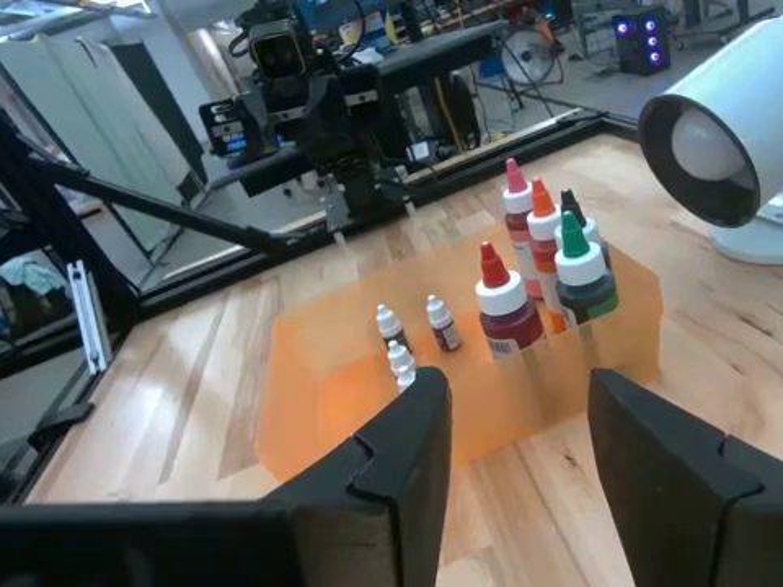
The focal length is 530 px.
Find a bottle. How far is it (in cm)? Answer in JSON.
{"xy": [513, 326], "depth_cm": 29.8}
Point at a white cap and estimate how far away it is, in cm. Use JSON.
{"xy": [583, 269], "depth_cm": 29.5}
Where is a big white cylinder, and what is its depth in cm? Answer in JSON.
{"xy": [774, 82], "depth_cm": 32.6}
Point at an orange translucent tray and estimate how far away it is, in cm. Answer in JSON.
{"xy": [521, 392], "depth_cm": 30.5}
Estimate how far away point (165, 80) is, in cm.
445.5
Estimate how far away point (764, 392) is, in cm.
30.1
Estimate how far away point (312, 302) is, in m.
0.434
